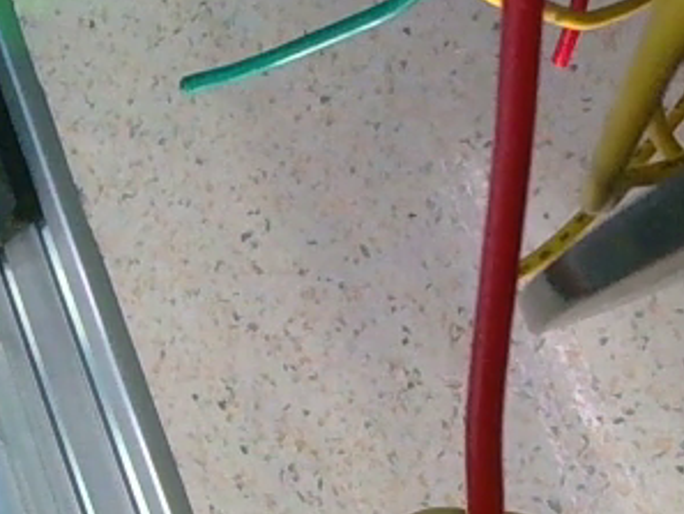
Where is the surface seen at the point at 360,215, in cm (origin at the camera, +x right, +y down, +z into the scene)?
(0.6, -1.3, 27.2)

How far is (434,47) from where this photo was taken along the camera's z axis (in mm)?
252

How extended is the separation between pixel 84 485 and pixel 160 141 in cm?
13.7

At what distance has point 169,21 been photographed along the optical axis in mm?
315

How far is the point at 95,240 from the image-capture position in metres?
0.349

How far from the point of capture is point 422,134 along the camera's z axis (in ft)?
0.842

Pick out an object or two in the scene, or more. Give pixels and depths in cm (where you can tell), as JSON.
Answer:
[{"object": "red cable", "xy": [510, 123]}, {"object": "aluminium rail", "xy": [28, 330], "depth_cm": 38.1}]

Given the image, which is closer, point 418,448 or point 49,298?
point 418,448

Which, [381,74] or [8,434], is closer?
[381,74]

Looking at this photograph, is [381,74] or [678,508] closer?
[678,508]

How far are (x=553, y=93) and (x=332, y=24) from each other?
71 millimetres

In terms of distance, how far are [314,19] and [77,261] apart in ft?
0.459

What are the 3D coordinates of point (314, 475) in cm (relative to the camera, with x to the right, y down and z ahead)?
(-0.8, 6.9, 29.1)

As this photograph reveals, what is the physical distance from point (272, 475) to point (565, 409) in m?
0.109

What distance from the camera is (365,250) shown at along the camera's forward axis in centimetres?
27.2

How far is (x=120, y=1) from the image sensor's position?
32.8 centimetres

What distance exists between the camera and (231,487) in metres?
0.314

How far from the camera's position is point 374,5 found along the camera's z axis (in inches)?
10.35
